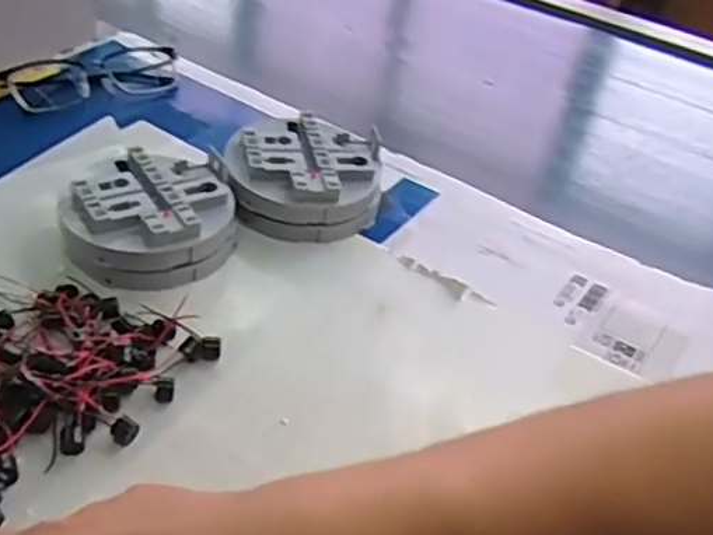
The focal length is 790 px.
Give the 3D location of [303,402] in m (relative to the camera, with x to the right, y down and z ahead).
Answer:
(-0.027, 0.070, 0.407)

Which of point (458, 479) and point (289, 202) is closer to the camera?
point (458, 479)

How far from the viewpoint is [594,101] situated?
73.5 centimetres

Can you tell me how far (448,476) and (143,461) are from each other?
0.174m

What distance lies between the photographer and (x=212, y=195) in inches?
18.70

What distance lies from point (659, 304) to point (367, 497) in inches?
12.57

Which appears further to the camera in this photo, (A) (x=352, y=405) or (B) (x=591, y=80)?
(B) (x=591, y=80)

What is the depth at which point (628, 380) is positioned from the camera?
1.460 ft

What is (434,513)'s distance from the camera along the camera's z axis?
24.1 cm

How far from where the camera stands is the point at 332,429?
15.65 inches

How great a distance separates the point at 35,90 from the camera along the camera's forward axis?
0.608m

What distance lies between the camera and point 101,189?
1.518ft

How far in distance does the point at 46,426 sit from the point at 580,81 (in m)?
0.584

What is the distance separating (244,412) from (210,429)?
20 millimetres

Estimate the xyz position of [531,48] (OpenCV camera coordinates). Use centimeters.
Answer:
(21.1, -26.6, 97.3)

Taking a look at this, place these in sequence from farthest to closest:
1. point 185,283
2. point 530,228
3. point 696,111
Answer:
point 696,111 > point 530,228 > point 185,283

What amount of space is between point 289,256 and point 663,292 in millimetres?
237

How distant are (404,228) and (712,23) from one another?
2.155 meters

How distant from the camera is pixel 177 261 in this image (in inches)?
17.71

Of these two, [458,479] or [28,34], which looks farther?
[28,34]

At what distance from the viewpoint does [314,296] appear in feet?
1.542

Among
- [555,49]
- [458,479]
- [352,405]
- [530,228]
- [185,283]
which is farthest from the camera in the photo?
[555,49]

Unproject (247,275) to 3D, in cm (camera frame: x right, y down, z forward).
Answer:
(-6.5, 0.5, 47.1)
